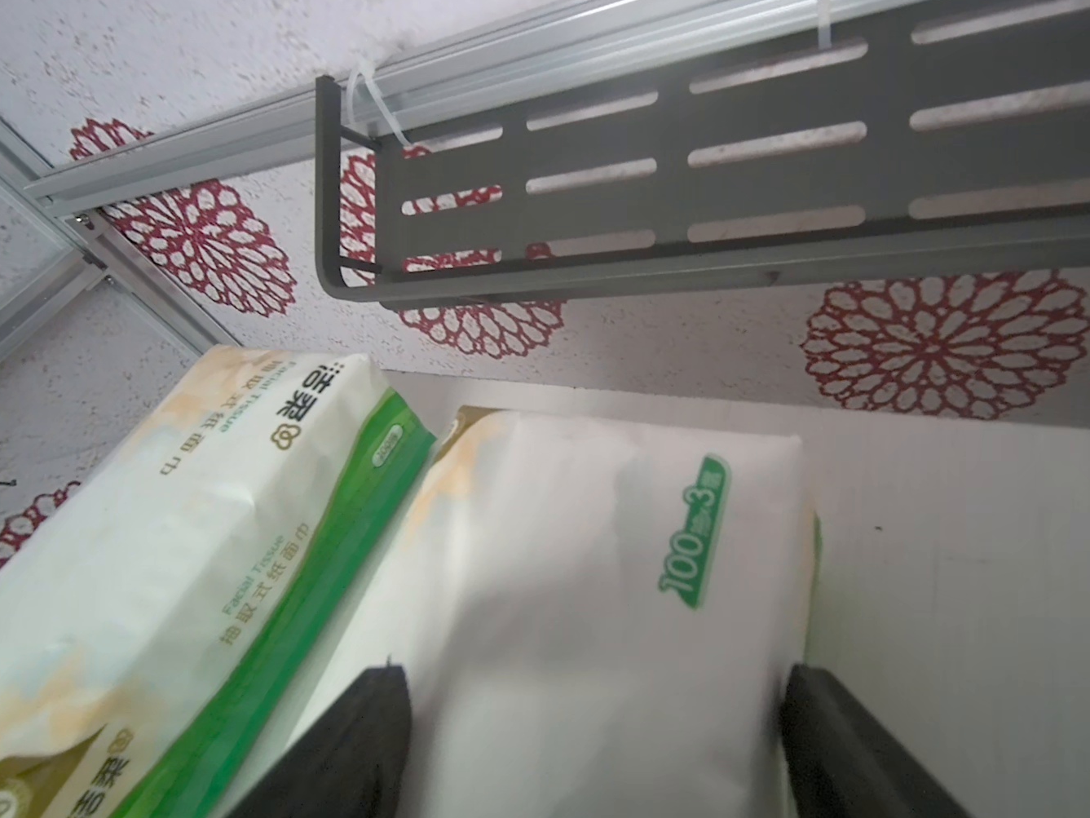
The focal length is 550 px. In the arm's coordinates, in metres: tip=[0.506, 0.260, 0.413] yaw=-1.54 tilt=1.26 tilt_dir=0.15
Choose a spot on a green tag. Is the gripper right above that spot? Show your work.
Green tag: pixel (685, 570)
Going straight down, the gripper lands at: (662, 766)
Gap right in the image ≈ 0.019 m
Gap up in the image ≈ 0.018 m
Image right, in the arm's axes = (cos(yaw), sin(yaw)) = (cos(-1.54), sin(-1.54)) = (0.031, -1.000)
Image up, in the arm's axes = (-sin(yaw), cos(yaw)) = (1.000, 0.031)
Move = gap right × image right + gap up × image up = 0.019 × (0.031, -1.000) + 0.018 × (1.000, 0.031) = (0.019, -0.018) m
New position = tip + move = (0.506, 0.260) + (0.019, -0.018) = (0.525, 0.242) m
Length of the move = √(0.019² + (-0.018)²) = 0.026 m
Lined up (within 0.02 m)? 0.026 ≥ 0.02, so no
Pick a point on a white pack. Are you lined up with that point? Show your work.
White pack: pixel (71, 722)
Going straight down, the gripper lands at: (662, 766)
Gap right in the image ≈ -0.126 m
Gap up in the image ≈ 0.007 m
Image right, in the arm's axes = (cos(yaw), sin(yaw)) = (cos(-1.54), sin(-1.54)) = (0.031, -1.000)
Image up, in the arm's axes = (-sin(yaw), cos(yaw)) = (1.000, 0.031)
Move = gap right × image right + gap up × image up = -0.126 × (0.031, -1.000) + 0.007 × (1.000, 0.031) = (0.003, 0.126) m
New position = tip + move = (0.506, 0.260) + (0.003, 0.126) = (0.509, 0.386) m
Length of the move = √(0.003² + 0.126²) = 0.126 m
Lined up (within 0.02 m)? 0.126 ≥ 0.02, so no
